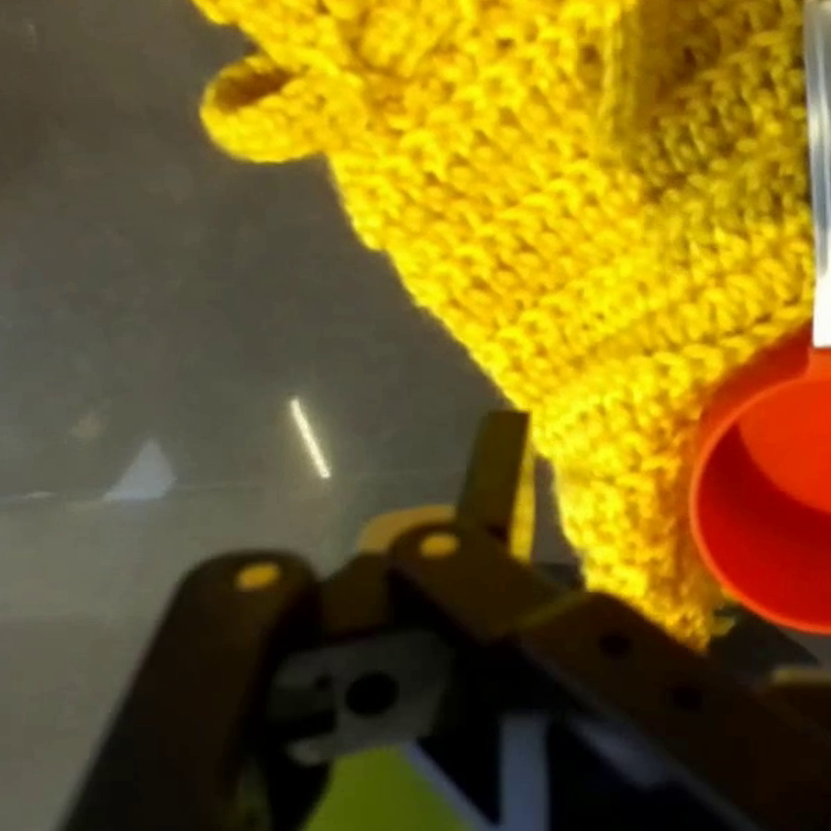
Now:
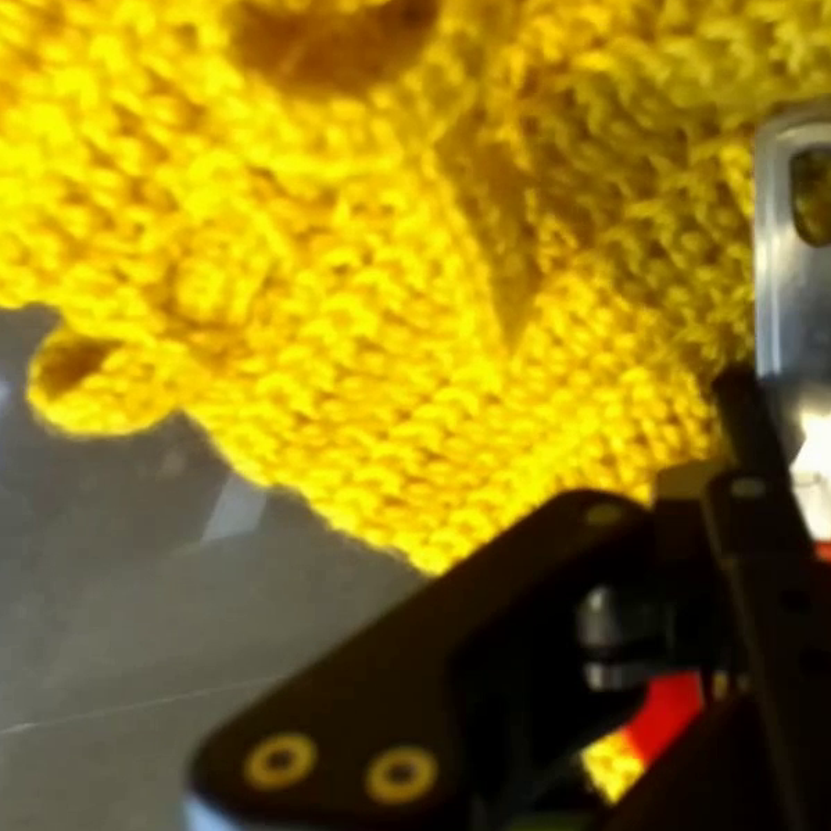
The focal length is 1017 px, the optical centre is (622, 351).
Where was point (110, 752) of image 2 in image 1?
[114, 540]
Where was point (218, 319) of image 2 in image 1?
[391, 67]
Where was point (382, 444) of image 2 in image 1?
[485, 225]
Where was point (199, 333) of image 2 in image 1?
[373, 75]
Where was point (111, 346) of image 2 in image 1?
[293, 74]
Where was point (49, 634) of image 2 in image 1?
[100, 399]
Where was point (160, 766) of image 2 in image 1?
[157, 563]
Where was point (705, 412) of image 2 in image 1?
[777, 226]
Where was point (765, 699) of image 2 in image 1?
on the gripper
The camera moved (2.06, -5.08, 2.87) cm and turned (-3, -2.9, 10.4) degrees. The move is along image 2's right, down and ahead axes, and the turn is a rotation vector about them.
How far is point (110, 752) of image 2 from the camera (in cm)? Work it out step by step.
In image 1: (114, 540)
Lens distortion: small
Without the rotation = (114, 540) rotated by (3, 2.9, -10.4) degrees = (217, 563)
Disparity in y = 563 - 752 = -189 px
Pixels from centre = 563 - 351 = 212 px
Depth = (focal length * move down - pixels from centre * move ahead) / disparity = (1017 * (-5.08) - 212 * 2.87) / (-189) = (-5166.36 - 608.44) / (-189) = -5774.8 / (-189) = 30.6 cm
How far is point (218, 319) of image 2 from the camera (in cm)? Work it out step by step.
In image 1: (391, 67)
Lens distortion: small
Without the rotation = (391, 67) rotated by (3, 2.9, -10.4) degrees = (389, 55)
Disparity in y = 55 - 319 = -264 px
Pixels from centre = 55 - 351 = -296 px
Depth = (focal length * move down - pixels from centre * move ahead) / disparity = (1017 * (-5.08) - (-296) * 2.87) / (-264) = (-5166.36 - (-849.52)) / (-264) = -4316.84 / (-264) = 16.4 cm
